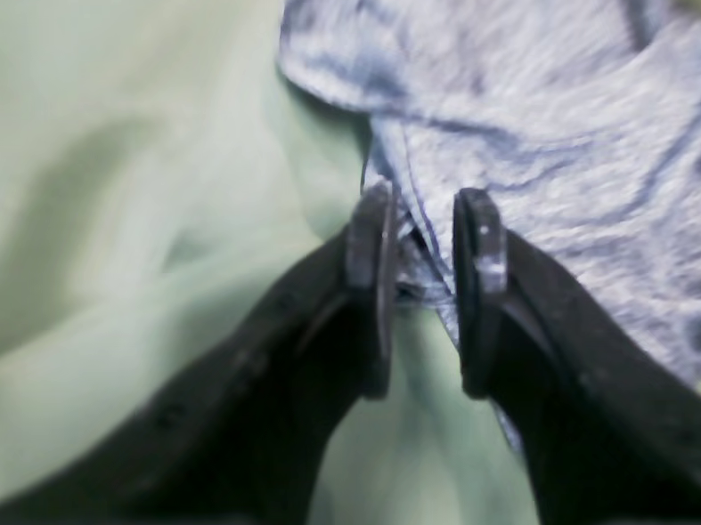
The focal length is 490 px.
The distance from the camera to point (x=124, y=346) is 18 centimeters.
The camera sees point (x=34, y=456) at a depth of 18 centimeters.
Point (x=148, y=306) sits 18 centimeters from the camera.
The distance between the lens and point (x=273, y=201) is 19 centimeters.
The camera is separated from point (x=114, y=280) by 19 centimeters.
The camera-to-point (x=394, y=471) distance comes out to 18 centimeters.
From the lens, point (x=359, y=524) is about 18 centimeters away.
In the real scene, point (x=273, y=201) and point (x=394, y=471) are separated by 11 centimeters, point to point.
